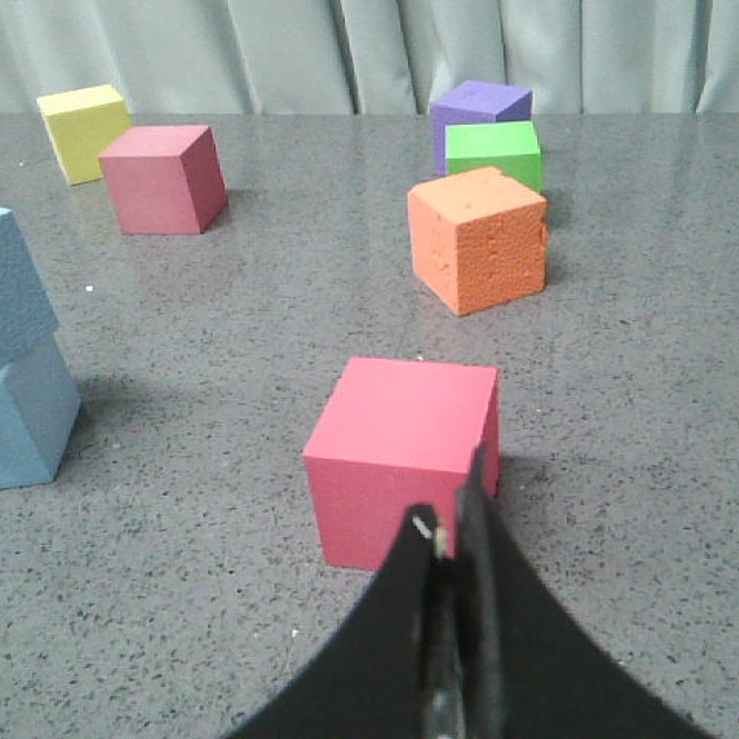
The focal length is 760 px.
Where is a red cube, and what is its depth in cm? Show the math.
Pixel: (162, 176)
Edges: (107, 182), (223, 178)
Size in pixels = √((223 − 107)² + (182 − 178)²) = 116 px
Physical size ≈ 8.2 cm
Depth = focal length × physical size / size in pixels = 760 × 8.2 / 116 = 53.7 cm
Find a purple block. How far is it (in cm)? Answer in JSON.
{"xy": [478, 100], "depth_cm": 58.4}
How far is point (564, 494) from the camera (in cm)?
32.7
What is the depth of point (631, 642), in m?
0.27
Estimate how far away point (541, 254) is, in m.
0.45
